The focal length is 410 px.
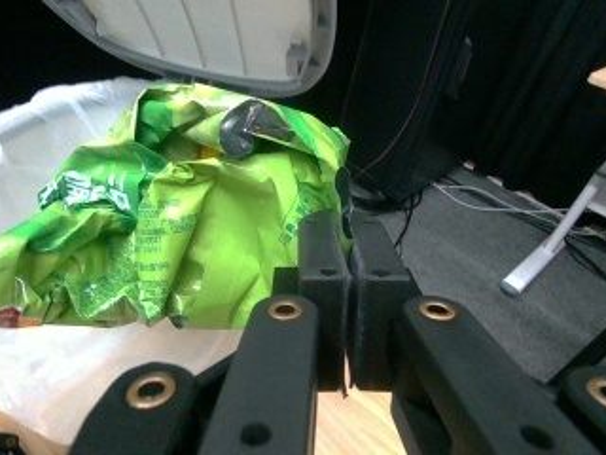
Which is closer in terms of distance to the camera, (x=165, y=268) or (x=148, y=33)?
(x=165, y=268)

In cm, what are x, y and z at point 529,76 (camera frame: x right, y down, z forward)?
(94.0, -62.7, 171.9)

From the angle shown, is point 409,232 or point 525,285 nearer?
point 525,285

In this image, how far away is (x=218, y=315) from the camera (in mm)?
118

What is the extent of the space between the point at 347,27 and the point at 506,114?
89.9cm

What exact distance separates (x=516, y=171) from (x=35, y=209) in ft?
6.690

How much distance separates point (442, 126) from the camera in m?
1.560

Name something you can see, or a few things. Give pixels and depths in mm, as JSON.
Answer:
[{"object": "snack bag", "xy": [169, 236], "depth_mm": 102}, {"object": "lid", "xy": [207, 36], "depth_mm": 271}]

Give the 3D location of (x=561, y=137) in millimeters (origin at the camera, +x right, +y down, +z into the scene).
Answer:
(1085, -378, 1739)

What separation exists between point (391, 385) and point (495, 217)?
1921mm

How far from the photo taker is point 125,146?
11.8 centimetres

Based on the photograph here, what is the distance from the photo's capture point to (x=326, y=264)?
3.24 inches

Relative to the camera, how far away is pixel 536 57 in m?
1.670

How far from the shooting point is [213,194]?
0.368ft

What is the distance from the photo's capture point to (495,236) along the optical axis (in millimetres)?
1707

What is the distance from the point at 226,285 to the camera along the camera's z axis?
11.3cm

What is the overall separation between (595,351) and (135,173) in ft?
3.131

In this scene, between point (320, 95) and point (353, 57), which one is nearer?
point (353, 57)
